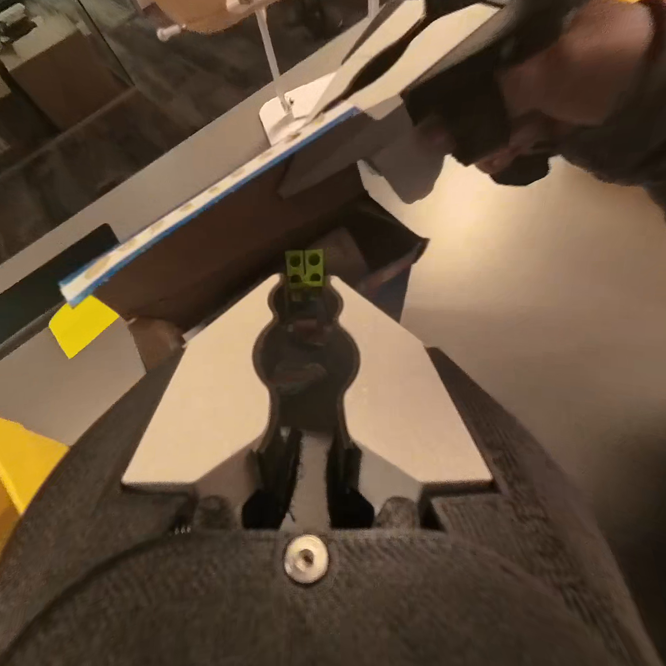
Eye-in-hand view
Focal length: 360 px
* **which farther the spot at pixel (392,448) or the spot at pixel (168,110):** the spot at pixel (168,110)
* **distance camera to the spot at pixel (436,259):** 13.6 inches
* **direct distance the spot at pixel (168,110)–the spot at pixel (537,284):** 92.6 inches
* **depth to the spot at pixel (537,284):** 12.4 inches
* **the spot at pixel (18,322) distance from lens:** 16.5 inches
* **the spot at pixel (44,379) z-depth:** 14.6 inches
